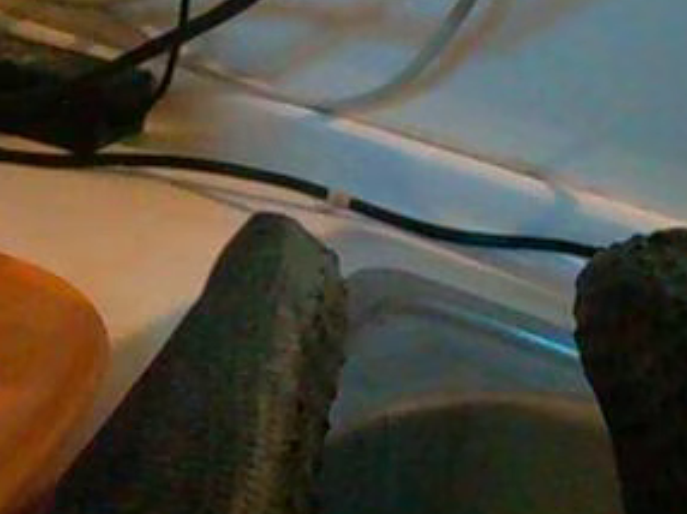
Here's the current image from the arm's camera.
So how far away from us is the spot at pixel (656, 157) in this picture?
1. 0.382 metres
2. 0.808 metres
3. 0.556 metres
1. 0.382 metres

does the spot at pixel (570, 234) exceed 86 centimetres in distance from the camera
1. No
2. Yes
1. No

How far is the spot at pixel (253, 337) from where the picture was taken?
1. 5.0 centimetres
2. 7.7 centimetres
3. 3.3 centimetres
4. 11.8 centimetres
2. 7.7 centimetres

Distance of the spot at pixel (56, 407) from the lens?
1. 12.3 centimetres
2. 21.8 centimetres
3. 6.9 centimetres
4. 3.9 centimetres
2. 21.8 centimetres

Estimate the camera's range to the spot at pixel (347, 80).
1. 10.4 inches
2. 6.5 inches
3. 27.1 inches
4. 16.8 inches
4. 16.8 inches

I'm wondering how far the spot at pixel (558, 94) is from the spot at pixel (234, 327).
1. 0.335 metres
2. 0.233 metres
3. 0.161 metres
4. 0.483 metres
1. 0.335 metres

